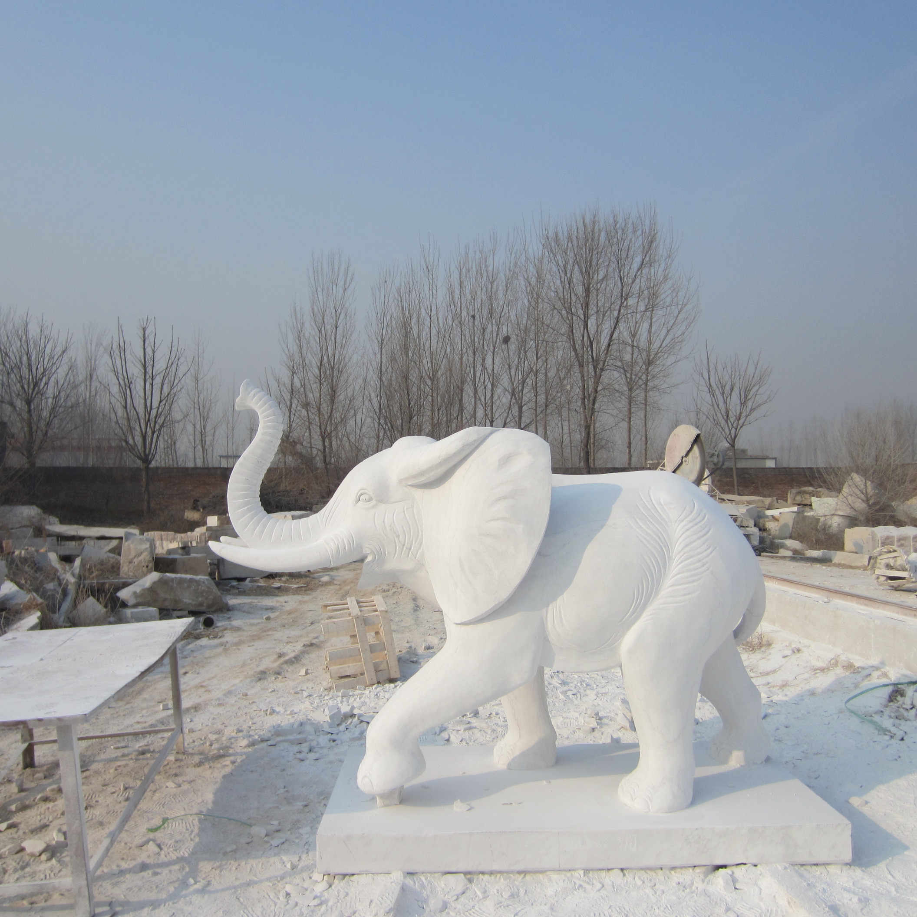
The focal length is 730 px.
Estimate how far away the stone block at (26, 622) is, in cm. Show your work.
Opposite edges: (7, 628), (40, 623)
Real size ≈ 24.2 cm
Size in pixels = √((40 − 7)² + (628 − 623)²) = 33 px
Distance from the camera = focal length × real size / size in pixels = 730 × 24.2 / 33 = 535.3 cm
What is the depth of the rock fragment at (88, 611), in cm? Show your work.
Opposite edges: (69, 614), (109, 614)
Real size ≈ 34.5 cm
Size in pixels = 109 − 69 = 40 px
Distance from the camera = focal length × real size / size in pixels = 730 × 34.5 / 40 = 629.6 cm
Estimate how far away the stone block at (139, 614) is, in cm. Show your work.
Opposite edges: (114, 616), (159, 613)
Real size ≈ 41.1 cm
Size in pixels = √((159 − 114)² + (616 − 613)²) = 45 px
Distance from the camera = focal length × real size / size in pixels = 730 × 41.1 / 45 = 666.7 cm
